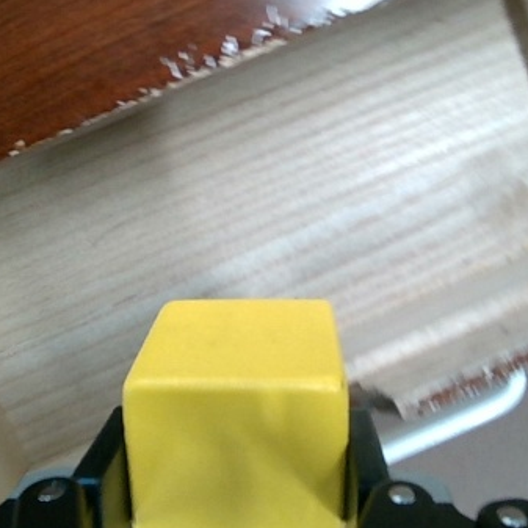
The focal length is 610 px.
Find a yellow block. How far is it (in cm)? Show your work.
Pixel: (235, 403)
Endpoints: (126, 433), (348, 433)
Apparent size = 348 - 126 = 222 px
True size ≈ 4.9 cm
Distance = focal length × true size / apparent size = 610 × 4.9 / 222 = 13.5 cm
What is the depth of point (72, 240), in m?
0.28
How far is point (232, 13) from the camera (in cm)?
19.4
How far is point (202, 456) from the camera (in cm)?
13.3
